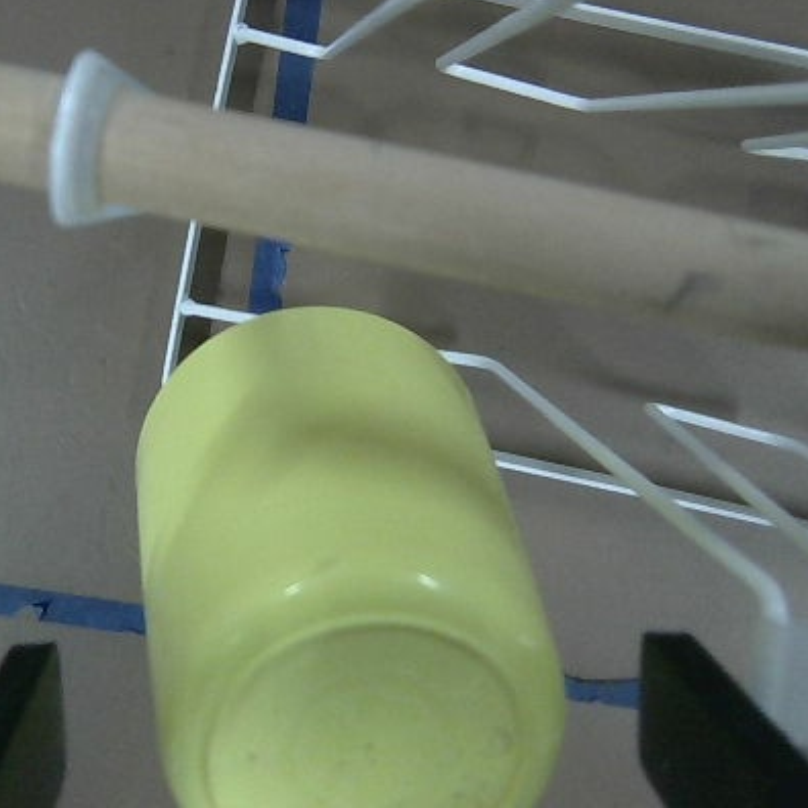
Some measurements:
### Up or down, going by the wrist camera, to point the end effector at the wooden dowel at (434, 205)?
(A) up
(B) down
(A)

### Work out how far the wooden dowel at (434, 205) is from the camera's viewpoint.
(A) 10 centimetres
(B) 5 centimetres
(A)

